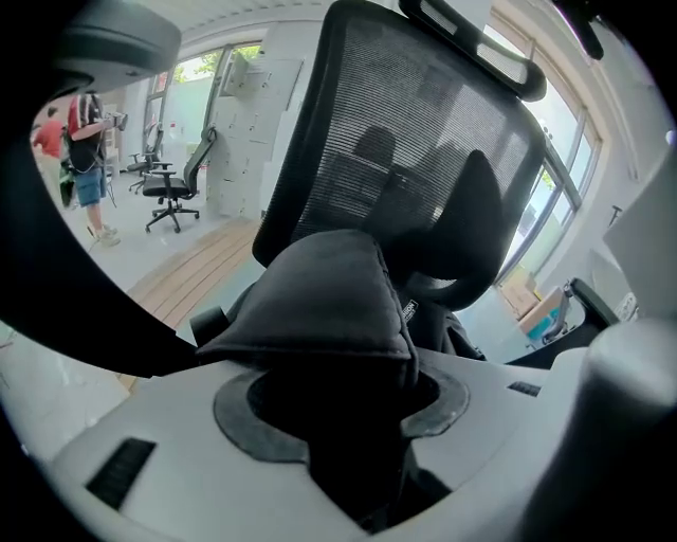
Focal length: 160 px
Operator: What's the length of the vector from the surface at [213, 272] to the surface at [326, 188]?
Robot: 110.7 cm
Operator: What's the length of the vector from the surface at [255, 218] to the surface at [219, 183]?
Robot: 64.1 cm
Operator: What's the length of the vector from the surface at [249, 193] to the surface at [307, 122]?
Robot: 177.6 cm
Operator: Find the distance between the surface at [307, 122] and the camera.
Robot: 16.5 cm
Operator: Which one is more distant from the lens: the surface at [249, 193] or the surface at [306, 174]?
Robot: The surface at [249, 193]
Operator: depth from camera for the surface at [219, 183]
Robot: 149.8 cm
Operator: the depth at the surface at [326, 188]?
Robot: 21.0 cm
